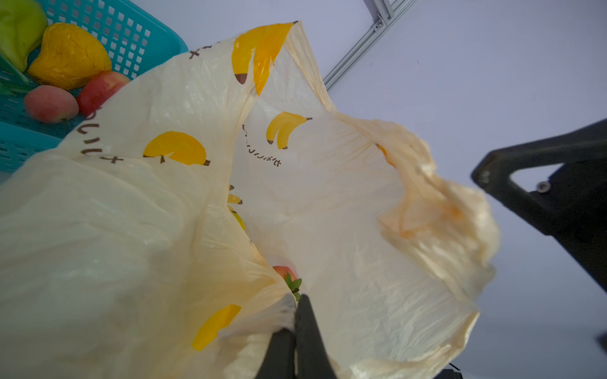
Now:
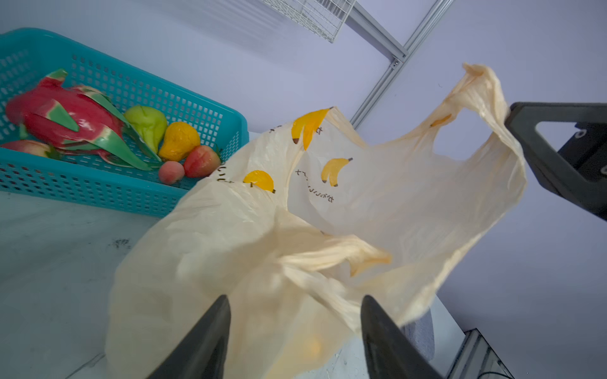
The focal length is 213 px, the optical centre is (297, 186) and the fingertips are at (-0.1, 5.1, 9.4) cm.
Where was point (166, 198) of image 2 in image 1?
[22, 148]
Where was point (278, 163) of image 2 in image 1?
[211, 119]
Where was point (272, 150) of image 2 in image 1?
[197, 94]
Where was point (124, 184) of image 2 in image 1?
out of view
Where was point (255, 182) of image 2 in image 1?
[169, 155]
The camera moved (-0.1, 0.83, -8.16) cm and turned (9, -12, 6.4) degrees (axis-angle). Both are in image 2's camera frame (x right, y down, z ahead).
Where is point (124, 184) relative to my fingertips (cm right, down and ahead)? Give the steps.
Match in image 1: out of view, so can't triangulate
Depth ~ 24.9 cm
Right of the camera = (x - centre x) * depth / focal length = (124 - 297) * 24.9 / 213 = -20.2 cm
Down from the camera = (y - centre y) * depth / focal length = (184 - 186) * 24.9 / 213 = -0.2 cm
From the fingertips = (right, down, depth) - fingertips = (-20.2, -0.2, 24.9) - (-0.1, 5.1, 9.4) = (-20.1, -5.3, 15.5) cm
Would the fingertips close on that exact spot? no
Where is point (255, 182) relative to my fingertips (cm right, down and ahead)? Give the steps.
Match in image 1: (169, 155)
Lens distortion: small
With the camera's turn undone = (169, 155) rotated by (-9, 12, -6.4) degrees = (224, 201)
Shift in x = 224 - 255 = -31 px
Pixels from centre = 224 - 297 = -73 px
Depth = (focal length * move right - pixels from centre * move ahead) / shift = (213 * (-0.1) - (-73) * (-8.16)) / (-31) = (-21.3 - 595.68) / (-31) = -616.98 / (-31) = 19.9 cm
Right of the camera = (x - centre x) * depth / focal length = (255 - 297) * 19.9 / 213 = -3.9 cm
Down from the camera = (y - centre y) * depth / focal length = (182 - 186) * 19.9 / 213 = -0.4 cm
From the fingertips = (right, down, depth) - fingertips = (-3.9, -0.4, 19.9) - (-0.1, 5.1, 9.4) = (-3.8, -5.5, 10.5) cm
Would the fingertips close on that exact spot? no
